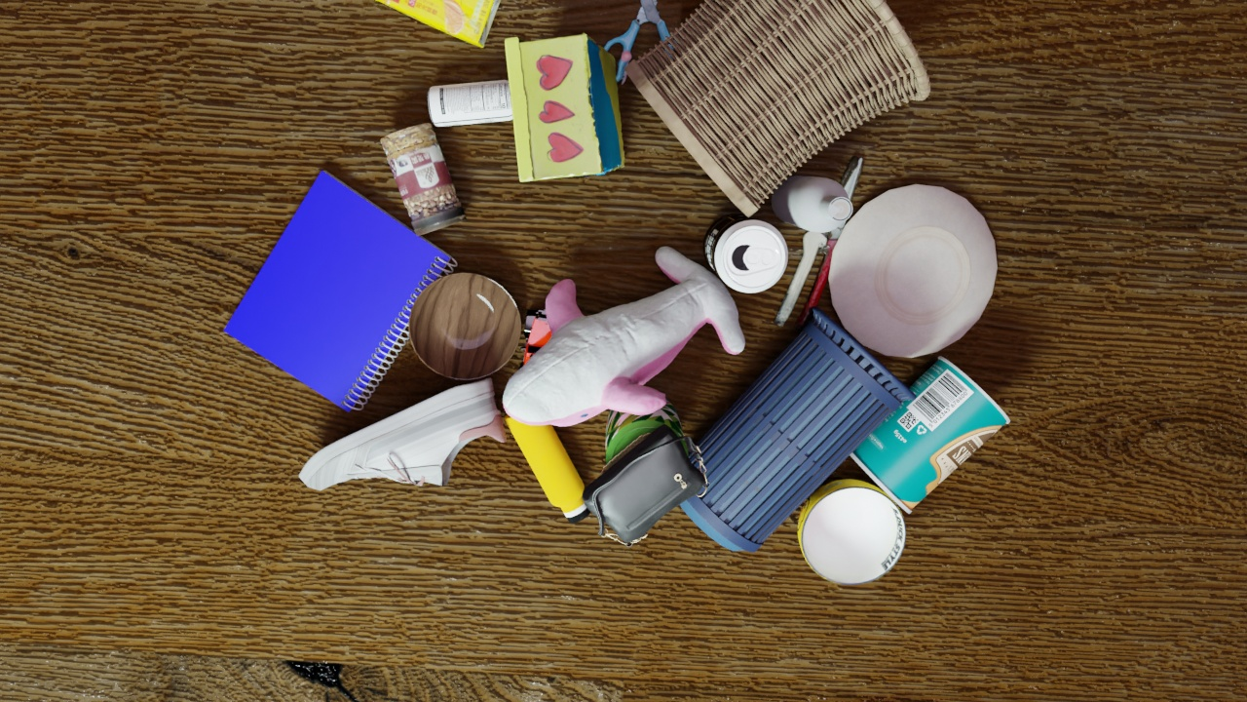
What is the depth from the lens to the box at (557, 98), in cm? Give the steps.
Edges: (558, 37), (572, 177)
Actual span parallel to the image plane ~ 13.2 cm
Span in the image = sqrt((572 - 558)**2 + (177 - 37)**2) = 141 px
Focal length ~ 890 px
Distance from the camera = focal length * actual span / span in the image = 890 * 13.2 / 141 = 83.3 cm
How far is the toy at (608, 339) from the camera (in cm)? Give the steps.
Edges: (502, 396), (739, 315)
Actual span parallel to the image plane ~ 26.3 cm
Span in the image = sqrt((739 - 502)**2 + (396 - 315)**2) = 250 px
Distance from the camera = focal length * actual span / span in the image = 890 * 26.3 / 250 = 93.6 cm
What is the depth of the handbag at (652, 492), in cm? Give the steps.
Edges: (599, 529), (698, 451)
Actual span parallel to the image plane ~ 12.0 cm
Span in the image = sqrt((698 - 599)**2 + (529 - 451)**2) = 126 px
Distance from the camera = focal length * actual span / span in the image = 890 * 12.0 / 126 = 84.8 cm
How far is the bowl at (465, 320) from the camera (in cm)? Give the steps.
Edges: (409, 326), (521, 326)
Actual span parallel to the image plane ~ 12.2 cm
Span in the image = 521 - 409 = 112 px
Distance from the camera = focal length * actual span / span in the image = 890 * 12.2 / 112 = 96.9 cm
